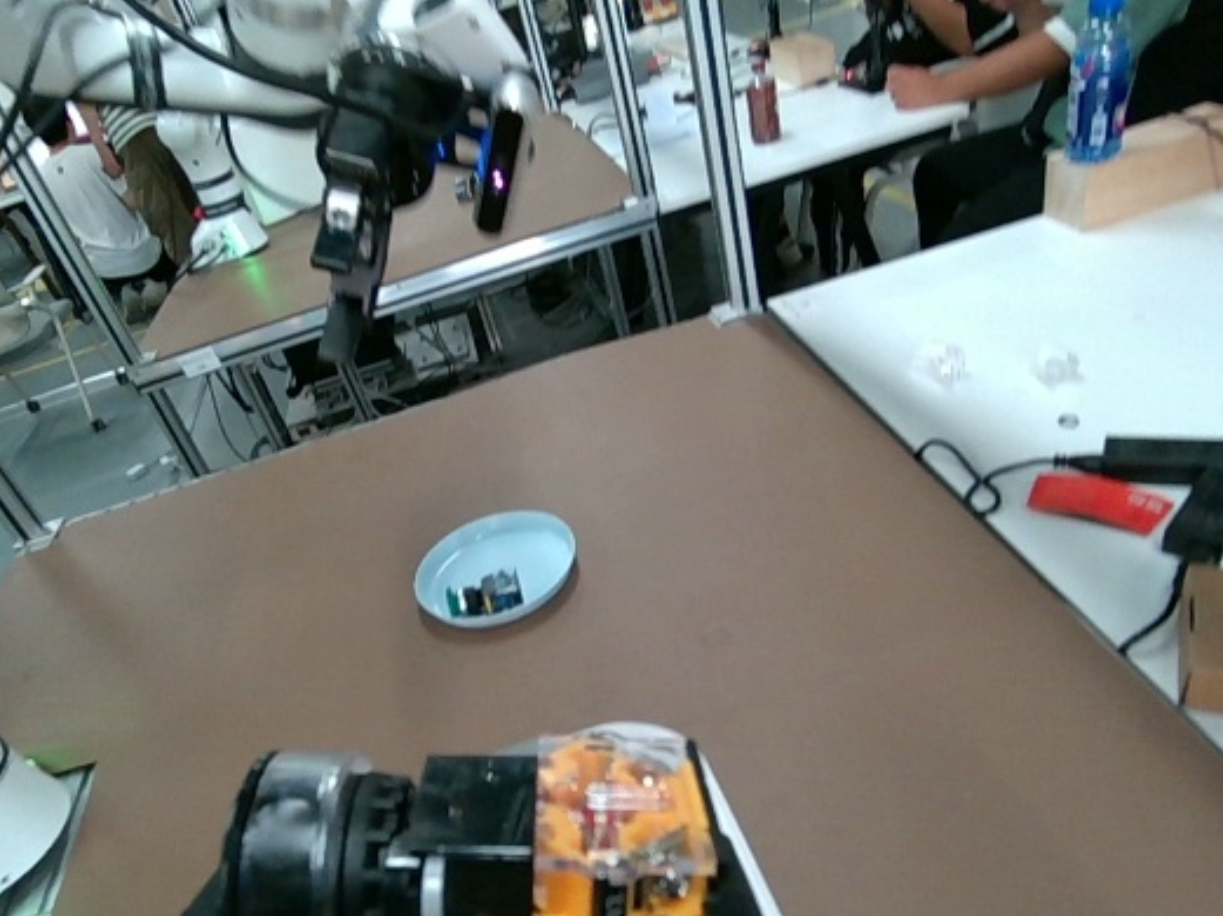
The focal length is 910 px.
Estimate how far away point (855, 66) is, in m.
2.47
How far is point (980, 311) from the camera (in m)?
1.23
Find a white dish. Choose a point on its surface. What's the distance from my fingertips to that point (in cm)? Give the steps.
Where the fingertips would meet: at (495, 875), depth ≈ 16.4 cm
White dish: at (526, 541), depth ≈ 104.3 cm
Ahead = object depth − fingertip depth = 104.3 − 16.4 = 87.9 cm
Right of the fingertips ≈ -2.1 cm
Down from the fingertips ≈ -6.3 cm
Straight-line distance = √(ahead² + right² + down²) = √(87.9² + (-2.1)² + (-6.3)²) = 88.2 cm
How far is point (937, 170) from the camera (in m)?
2.37
